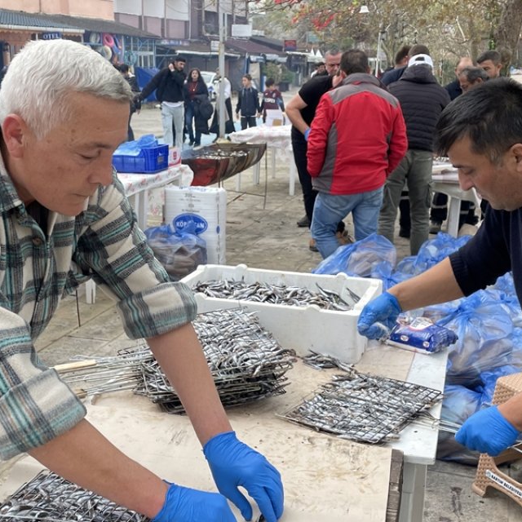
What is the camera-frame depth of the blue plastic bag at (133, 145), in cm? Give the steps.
Opposite edges: (115, 155), (157, 138)
Real span across the line of sight ≈ 38.2 cm
Apparent span = √((157 − 115)² + (155 − 138)²) = 45 px
Focal length ≈ 750 px
Depth = focal length × real span ÷ apparent span = 750 × 38.2 ÷ 45 = 636.7 cm
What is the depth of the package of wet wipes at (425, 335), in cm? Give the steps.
Opposite edges: (395, 328), (454, 343)
Real span across the line of sight ≈ 21.5 cm
Apparent span = √((454 − 395)² + (343 − 328)²) = 61 px
Depth = focal length × real span ÷ apparent span = 750 × 21.5 ÷ 61 = 264.3 cm
